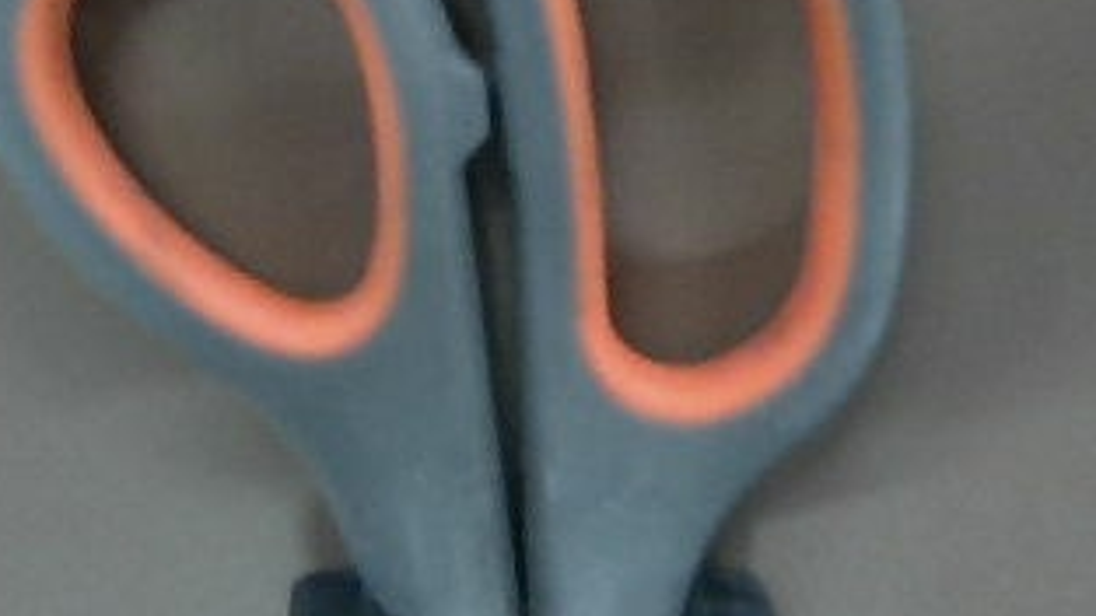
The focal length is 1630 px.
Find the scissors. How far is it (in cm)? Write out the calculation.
Location: (533, 614)
Edges: (276, 425), (902, 47)
Size in the image = sqrt((902 - 276)^2 + (425 - 47)^2) = 731 px
True size ≈ 6.5 cm
Depth = focal length * true size / size in the image = 1630 * 6.5 / 731 = 14.5 cm
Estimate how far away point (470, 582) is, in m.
0.14
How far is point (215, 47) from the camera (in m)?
0.15
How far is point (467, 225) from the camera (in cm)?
14.3
